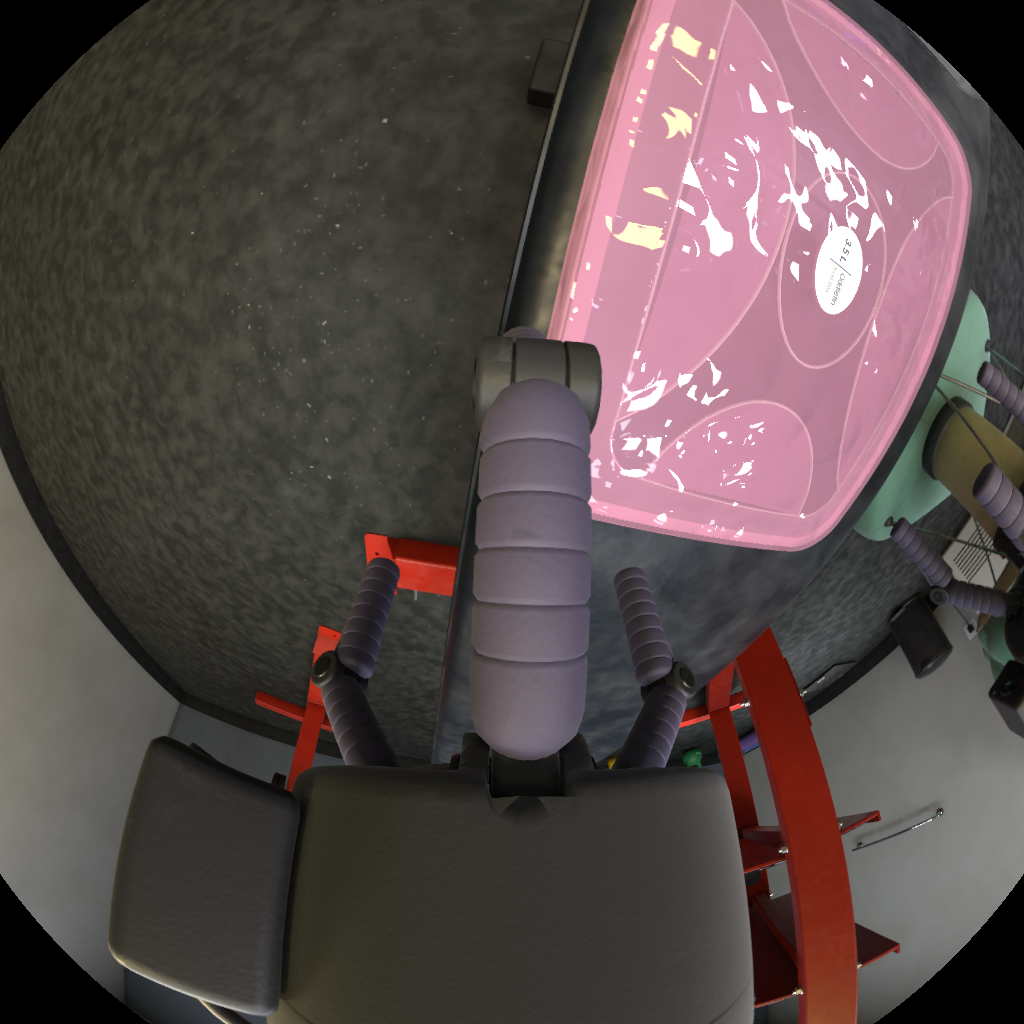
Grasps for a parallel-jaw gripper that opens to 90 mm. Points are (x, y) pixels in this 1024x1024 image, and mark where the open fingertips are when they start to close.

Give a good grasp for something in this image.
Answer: [[784, 311], [849, 223]]

